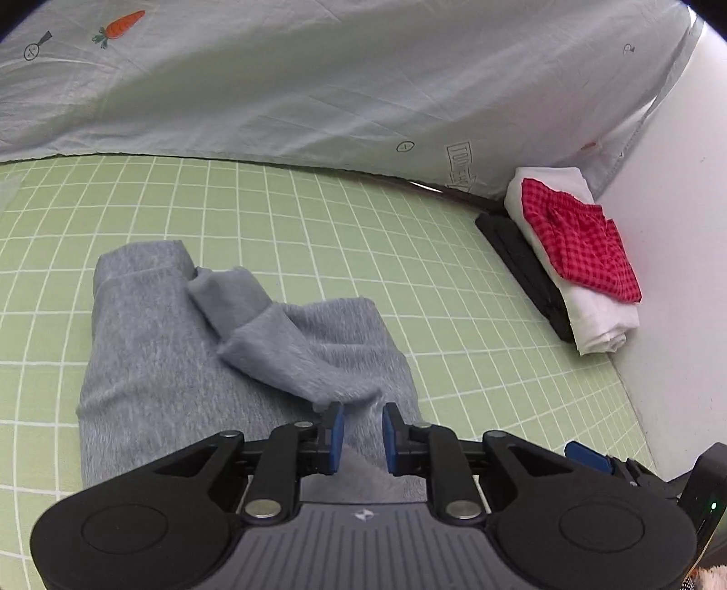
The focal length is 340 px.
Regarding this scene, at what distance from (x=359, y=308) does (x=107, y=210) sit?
28.6cm

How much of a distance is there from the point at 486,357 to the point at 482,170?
35.2 cm

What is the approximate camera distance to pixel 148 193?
0.303 meters

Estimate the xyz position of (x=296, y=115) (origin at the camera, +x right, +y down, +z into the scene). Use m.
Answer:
(-0.089, -0.287, 0.383)

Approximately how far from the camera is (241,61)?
297 mm

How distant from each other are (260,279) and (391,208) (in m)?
0.268

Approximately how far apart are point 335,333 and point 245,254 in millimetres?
134

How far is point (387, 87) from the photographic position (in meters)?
0.375

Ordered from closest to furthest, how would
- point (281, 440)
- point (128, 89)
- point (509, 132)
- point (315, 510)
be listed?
point (315, 510), point (281, 440), point (128, 89), point (509, 132)

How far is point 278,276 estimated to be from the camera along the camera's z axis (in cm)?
31.4

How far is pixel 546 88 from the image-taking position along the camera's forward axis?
37.0 centimetres

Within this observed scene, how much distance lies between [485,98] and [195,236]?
43.0cm

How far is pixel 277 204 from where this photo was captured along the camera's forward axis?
0.380m

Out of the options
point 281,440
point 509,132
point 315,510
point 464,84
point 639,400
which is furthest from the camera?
point 639,400

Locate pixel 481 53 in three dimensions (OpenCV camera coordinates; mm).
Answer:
(168, -390, 337)

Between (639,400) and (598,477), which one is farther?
(639,400)

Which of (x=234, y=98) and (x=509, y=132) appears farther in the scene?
(x=509, y=132)

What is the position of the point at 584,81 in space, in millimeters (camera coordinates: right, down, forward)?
(371, -415, 357)

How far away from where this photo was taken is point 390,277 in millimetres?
384

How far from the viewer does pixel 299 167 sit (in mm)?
454

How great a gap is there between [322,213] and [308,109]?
0.154 meters

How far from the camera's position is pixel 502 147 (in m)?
0.478

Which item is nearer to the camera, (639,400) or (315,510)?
(315,510)
